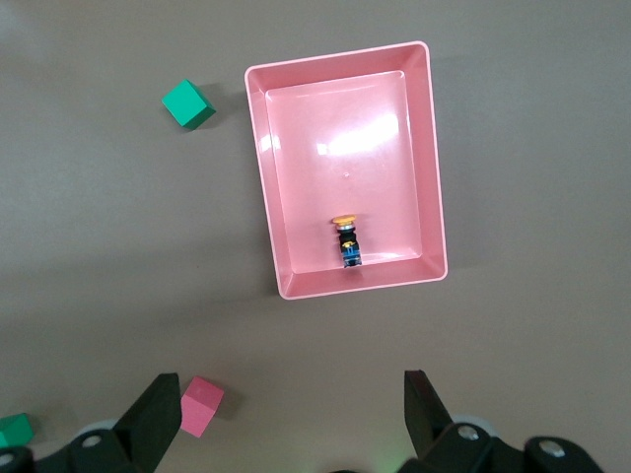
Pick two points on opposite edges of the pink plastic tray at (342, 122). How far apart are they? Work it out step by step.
Actual size ~ 32.3 cm
Edge pixels: (335, 54), (366, 289)
Size in pixels = sqrt((366 - 335)**2 + (289 - 54)**2) = 237 px
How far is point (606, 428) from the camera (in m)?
0.68
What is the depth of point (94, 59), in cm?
58.7
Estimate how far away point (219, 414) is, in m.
0.69
